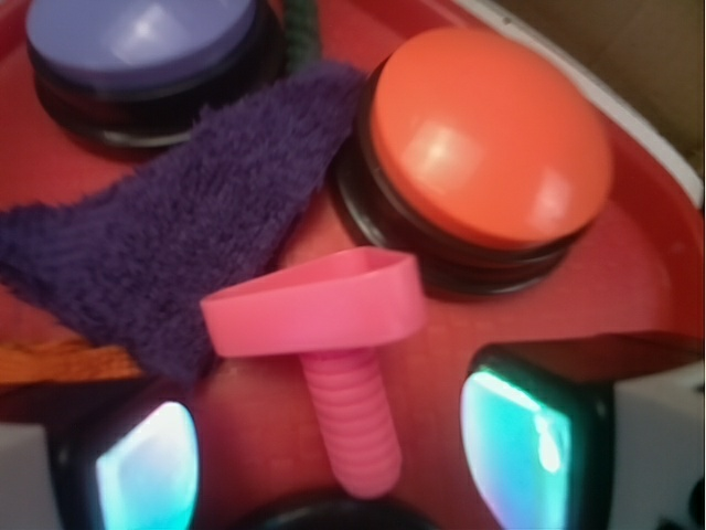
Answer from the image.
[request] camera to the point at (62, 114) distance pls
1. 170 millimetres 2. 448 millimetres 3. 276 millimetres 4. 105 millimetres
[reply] 4
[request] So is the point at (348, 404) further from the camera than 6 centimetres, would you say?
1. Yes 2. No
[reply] 1
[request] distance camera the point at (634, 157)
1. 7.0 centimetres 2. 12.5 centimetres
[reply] 2
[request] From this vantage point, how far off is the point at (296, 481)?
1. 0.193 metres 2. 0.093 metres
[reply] 2
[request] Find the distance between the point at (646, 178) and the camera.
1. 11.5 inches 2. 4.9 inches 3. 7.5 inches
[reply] 2
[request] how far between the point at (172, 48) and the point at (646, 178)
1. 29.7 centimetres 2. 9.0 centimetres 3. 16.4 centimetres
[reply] 3
